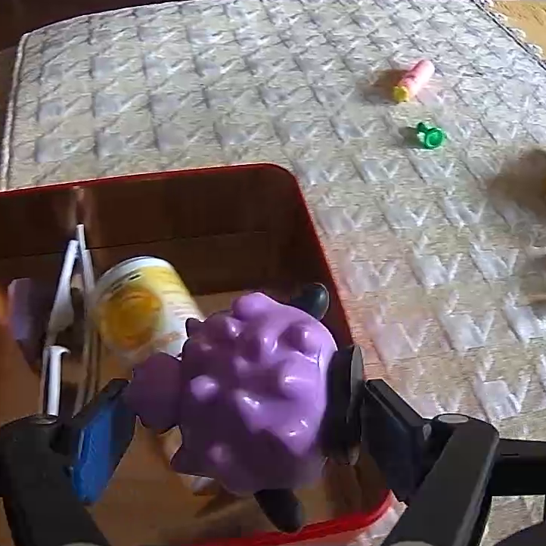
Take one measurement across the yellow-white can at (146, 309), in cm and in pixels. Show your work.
True size ≈ 4.5 cm
Endpoints: (99, 339), (184, 285)
Size in pixels = √((184 − 99)² + (339 − 285)²) = 101 px
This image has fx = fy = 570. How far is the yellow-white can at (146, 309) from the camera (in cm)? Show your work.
Distance = focal length × true size / size in pixels = 570 × 4.5 / 101 = 25.4 cm
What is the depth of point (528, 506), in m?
0.234
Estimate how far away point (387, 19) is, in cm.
53.4
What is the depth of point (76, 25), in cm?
47.5
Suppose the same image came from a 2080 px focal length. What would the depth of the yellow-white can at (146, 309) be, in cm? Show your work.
Distance = focal length × true size / size in pixels = 2080 × 4.5 / 101 = 92.7 cm
